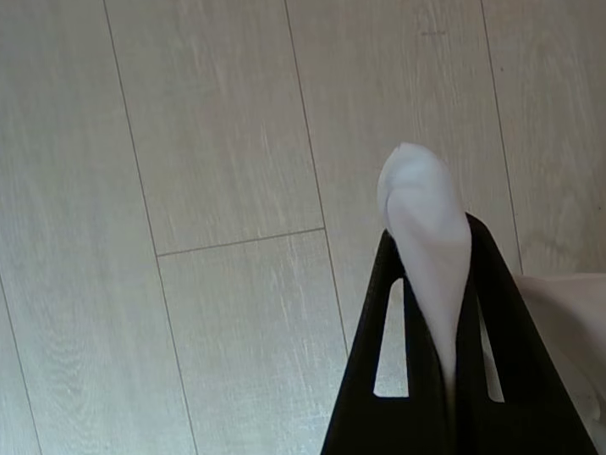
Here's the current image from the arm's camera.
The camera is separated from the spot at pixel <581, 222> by 51.9 cm.
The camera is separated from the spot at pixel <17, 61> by 67.7 cm.
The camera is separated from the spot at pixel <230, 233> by 63.0 cm.
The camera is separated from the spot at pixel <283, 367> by 63.0 cm.
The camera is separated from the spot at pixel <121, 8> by 63.5 cm.
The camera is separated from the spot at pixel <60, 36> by 65.9 cm.
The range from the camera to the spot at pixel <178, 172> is 63.8 cm.
